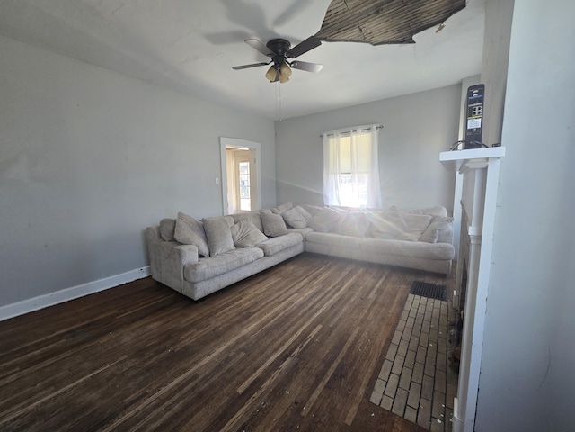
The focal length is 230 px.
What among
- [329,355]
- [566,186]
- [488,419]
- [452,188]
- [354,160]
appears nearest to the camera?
[566,186]

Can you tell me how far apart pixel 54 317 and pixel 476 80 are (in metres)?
6.03

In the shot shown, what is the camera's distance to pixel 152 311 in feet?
8.11

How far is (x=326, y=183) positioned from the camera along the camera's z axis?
16.7 ft

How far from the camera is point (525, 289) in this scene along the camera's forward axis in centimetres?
97

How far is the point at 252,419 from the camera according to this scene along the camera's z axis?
4.34 feet

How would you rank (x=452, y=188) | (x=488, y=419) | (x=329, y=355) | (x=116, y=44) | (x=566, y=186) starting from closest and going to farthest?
(x=566, y=186) → (x=488, y=419) → (x=329, y=355) → (x=116, y=44) → (x=452, y=188)

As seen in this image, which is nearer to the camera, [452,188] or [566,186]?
[566,186]

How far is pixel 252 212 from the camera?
166 inches

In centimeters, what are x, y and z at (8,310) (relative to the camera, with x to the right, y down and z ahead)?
(-286, 97, 239)

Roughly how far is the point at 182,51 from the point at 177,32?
36cm

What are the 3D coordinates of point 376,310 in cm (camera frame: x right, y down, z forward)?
(92, 96, 240)

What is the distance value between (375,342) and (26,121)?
13.2 ft

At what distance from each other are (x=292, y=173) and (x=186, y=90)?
2.79 meters

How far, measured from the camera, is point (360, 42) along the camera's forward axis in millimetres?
2449

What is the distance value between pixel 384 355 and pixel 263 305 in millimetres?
1254

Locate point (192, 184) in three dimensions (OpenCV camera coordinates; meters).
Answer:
(-1.65, -0.55, 4.06)

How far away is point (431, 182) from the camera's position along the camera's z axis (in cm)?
404

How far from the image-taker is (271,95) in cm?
399

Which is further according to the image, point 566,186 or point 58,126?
point 58,126

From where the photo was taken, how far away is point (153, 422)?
1313 millimetres

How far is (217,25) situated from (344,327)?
3.00 metres
